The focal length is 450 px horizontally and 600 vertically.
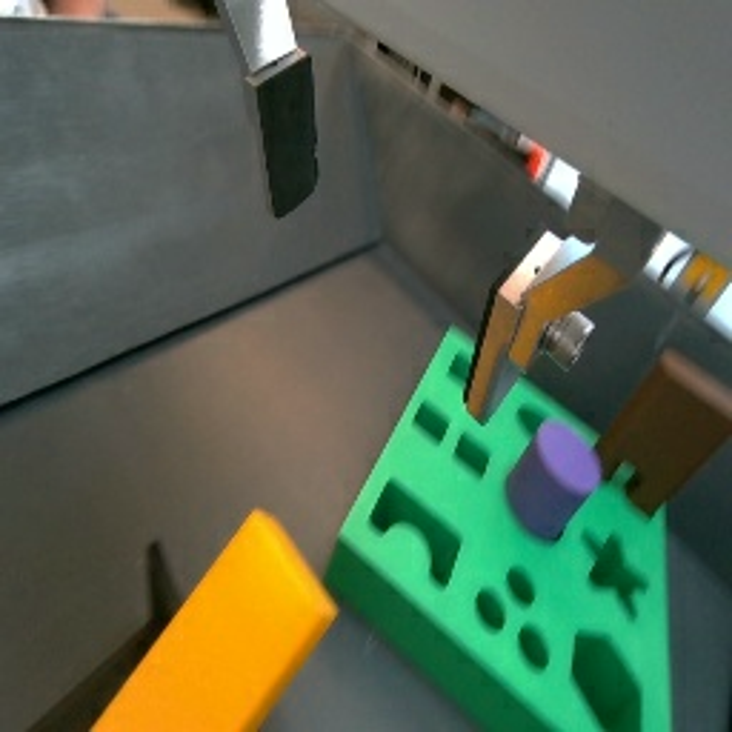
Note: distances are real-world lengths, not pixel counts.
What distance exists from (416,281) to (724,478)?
360mm

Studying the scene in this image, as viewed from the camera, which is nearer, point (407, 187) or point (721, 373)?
point (721, 373)

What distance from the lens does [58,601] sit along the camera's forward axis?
27.1cm

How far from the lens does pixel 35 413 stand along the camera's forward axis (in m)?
0.332

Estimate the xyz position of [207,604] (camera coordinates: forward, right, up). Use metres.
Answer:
(0.198, -0.067, -0.080)

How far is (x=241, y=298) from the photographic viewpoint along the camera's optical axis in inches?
17.99

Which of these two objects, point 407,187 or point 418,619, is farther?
point 407,187

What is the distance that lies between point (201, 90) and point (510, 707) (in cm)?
47.5

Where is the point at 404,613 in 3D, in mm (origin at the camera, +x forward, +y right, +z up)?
(293, 31, -123)

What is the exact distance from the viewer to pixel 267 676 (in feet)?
0.608

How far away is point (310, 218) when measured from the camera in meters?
0.526

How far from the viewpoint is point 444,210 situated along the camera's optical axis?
55.8 cm

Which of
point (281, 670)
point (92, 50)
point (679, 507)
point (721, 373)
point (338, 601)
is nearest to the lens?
point (281, 670)

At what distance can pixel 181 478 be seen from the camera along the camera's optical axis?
33.9cm

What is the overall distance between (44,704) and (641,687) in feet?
1.204

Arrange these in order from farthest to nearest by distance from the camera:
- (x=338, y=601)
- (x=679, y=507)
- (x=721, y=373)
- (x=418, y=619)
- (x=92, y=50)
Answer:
1. (x=679, y=507)
2. (x=721, y=373)
3. (x=92, y=50)
4. (x=338, y=601)
5. (x=418, y=619)

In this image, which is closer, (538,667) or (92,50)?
(538,667)

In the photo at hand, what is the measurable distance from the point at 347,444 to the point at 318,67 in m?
0.364

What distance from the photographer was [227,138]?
458mm

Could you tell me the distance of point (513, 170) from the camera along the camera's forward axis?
503 mm

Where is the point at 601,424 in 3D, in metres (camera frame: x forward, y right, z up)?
(0.483, 0.266, -0.048)

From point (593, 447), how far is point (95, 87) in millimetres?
495

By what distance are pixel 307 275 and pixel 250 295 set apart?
8.4 cm
